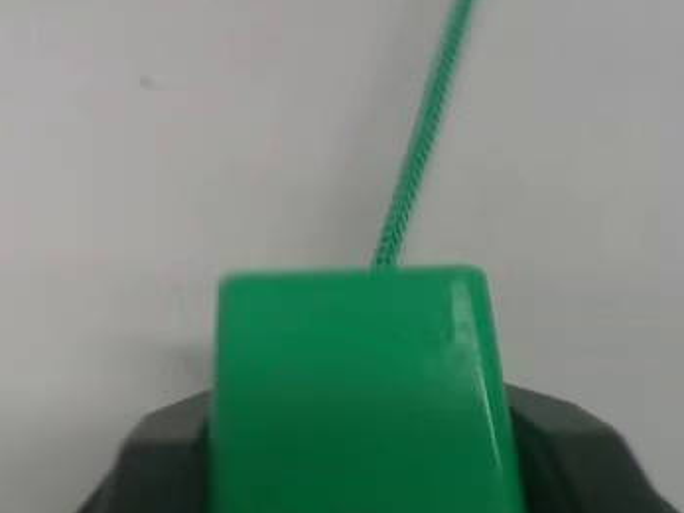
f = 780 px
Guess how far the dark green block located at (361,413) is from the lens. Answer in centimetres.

7 cm

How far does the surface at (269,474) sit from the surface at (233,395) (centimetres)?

1 cm

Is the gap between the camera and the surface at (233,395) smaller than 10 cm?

Yes

